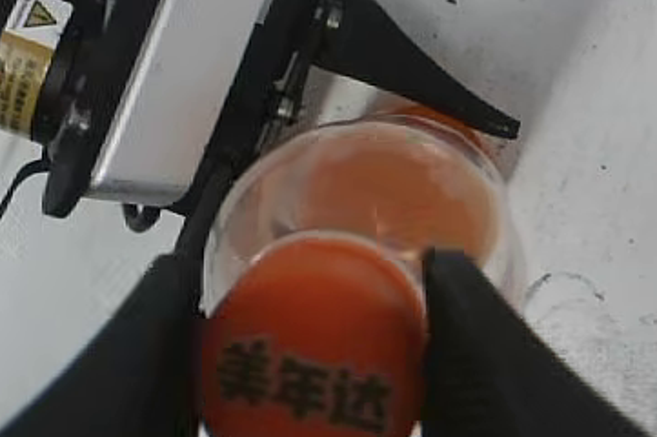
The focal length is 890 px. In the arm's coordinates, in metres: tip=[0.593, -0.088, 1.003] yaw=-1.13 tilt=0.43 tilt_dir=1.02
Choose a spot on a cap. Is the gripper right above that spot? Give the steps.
Cap: pixel (312, 368)
Spot straight below the gripper: (313, 327)
Error right in the image ≈ 0.004 m
Error up in the image ≈ 0.000 m
Image right, in the arm's axes = (cos(yaw), sin(yaw)) = (cos(-1.13), sin(-1.13)) = (0.427, -0.904)
Image up, in the arm's axes = (-sin(yaw), cos(yaw)) = (0.904, 0.427)
Move = error right × image right + error up × image up = 0.004 × (0.427, -0.904) + 0.000 × (0.904, 0.427) = (0.002, -0.004) m
Goal = tip + move = (0.593, -0.088) + (0.002, -0.004) = (0.595, -0.092) m
Distance to move = √(0.002² + (-0.004)²) = 0.004 m
Lined up (within 0.02 m)? 0.004 < 0.02, so yes
